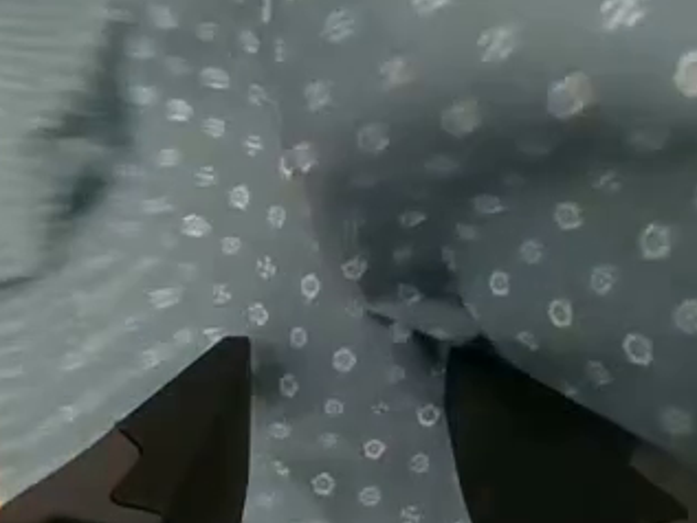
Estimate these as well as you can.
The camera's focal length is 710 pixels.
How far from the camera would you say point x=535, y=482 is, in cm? 8.0 centimetres or so.
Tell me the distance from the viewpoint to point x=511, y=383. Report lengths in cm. Around 9.3 centimetres.
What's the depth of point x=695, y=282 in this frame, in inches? Maybe 3.2 inches.
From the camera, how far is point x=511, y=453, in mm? Approximately 85 millimetres.
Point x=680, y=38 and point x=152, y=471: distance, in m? Around 0.066 metres, point to point.
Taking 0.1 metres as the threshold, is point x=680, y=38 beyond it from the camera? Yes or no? no
